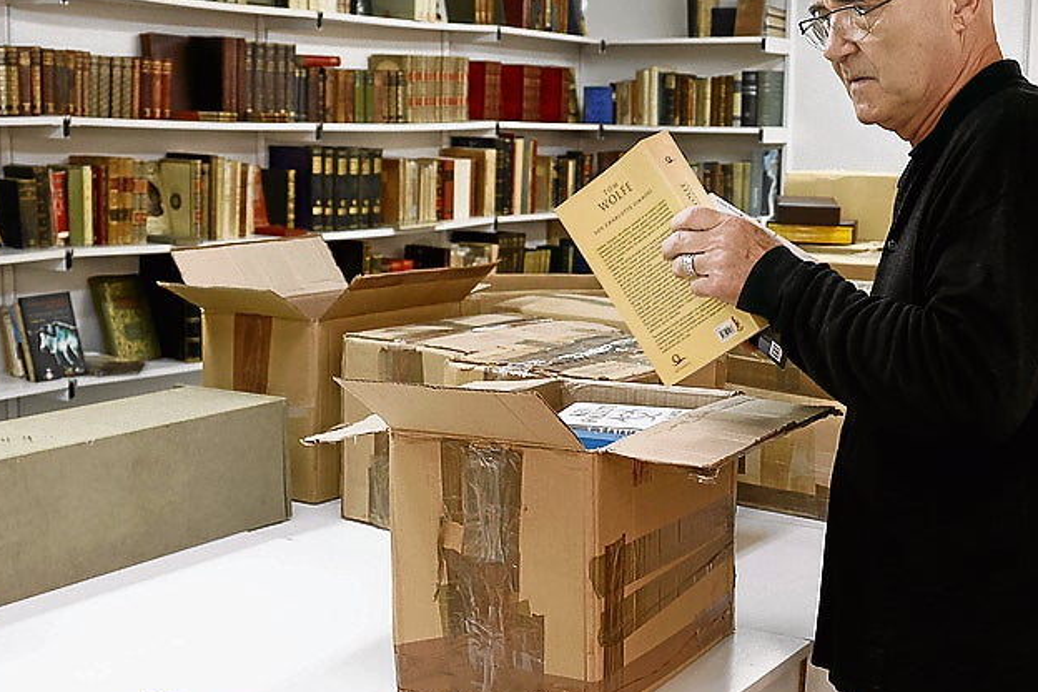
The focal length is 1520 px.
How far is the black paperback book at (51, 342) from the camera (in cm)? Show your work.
Opposite edges: (41, 294), (60, 379)
Real size: about 29.7 cm
Size in pixels = sqrt((60 - 41)^2 + (379 - 294)^2) = 87 px
Depth = focal length * real size / size in pixels = 1520 * 29.7 / 87 = 518.9 cm
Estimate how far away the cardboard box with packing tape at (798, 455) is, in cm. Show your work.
Opposite edges: (789, 365), (789, 515)
Real size: about 26.3 cm
Size in pixels = 515 - 365 = 150 px
Depth = focal length * real size / size in pixels = 1520 * 26.3 / 150 = 266.5 cm
